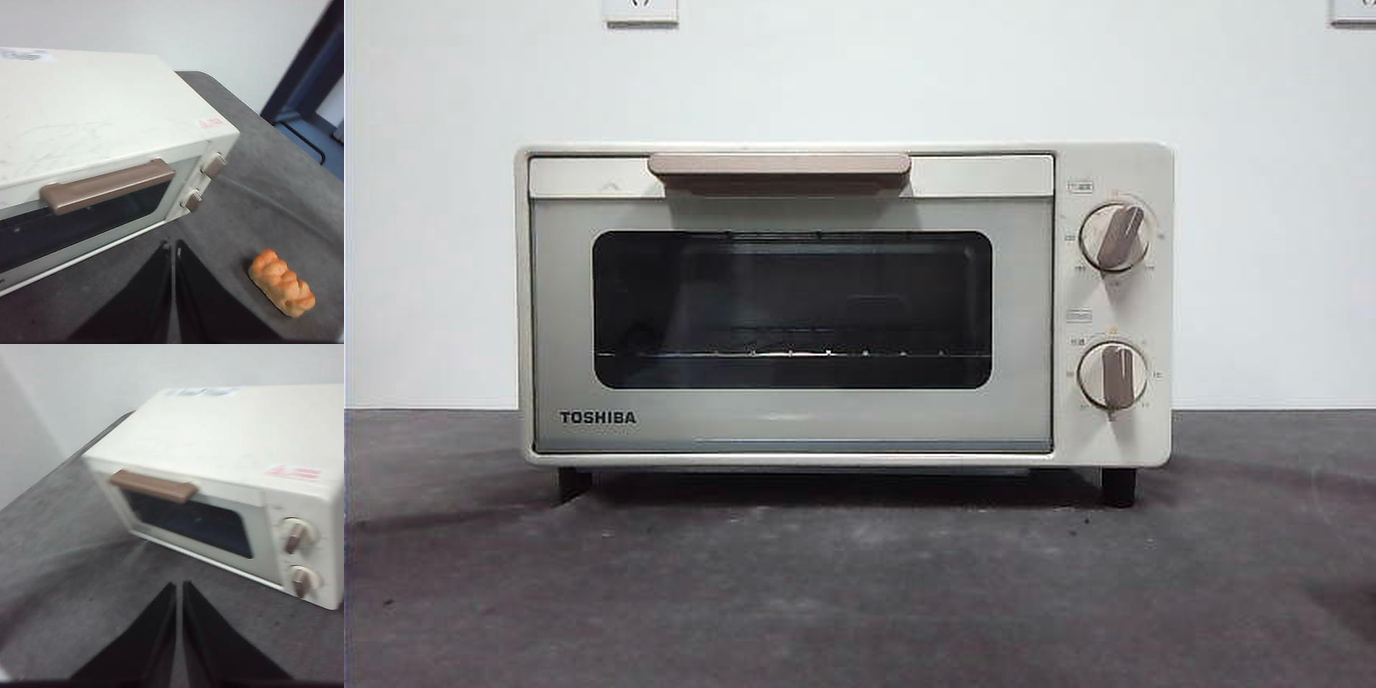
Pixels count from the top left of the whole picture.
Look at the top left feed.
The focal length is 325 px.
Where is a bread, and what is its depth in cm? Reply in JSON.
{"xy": [280, 282], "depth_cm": 49.9}
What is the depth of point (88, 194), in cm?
28.0
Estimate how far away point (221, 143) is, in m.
0.43
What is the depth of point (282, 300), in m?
0.50
